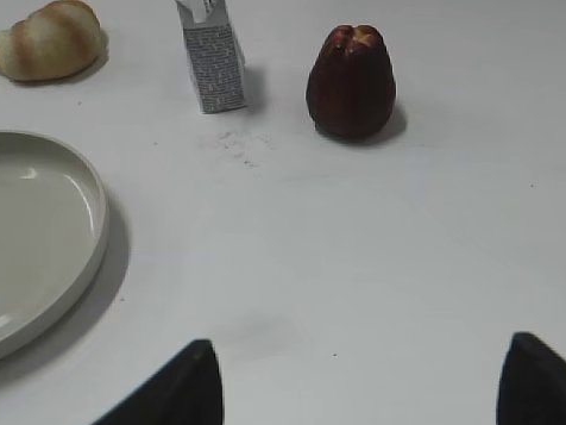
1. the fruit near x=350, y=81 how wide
Roughly 0.074 m.
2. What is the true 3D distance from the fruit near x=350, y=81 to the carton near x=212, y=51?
Roughly 0.123 m.
